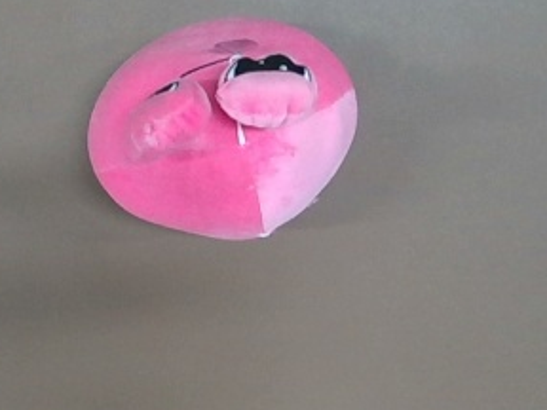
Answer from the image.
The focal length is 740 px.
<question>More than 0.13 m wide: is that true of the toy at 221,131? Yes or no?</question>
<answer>Yes</answer>
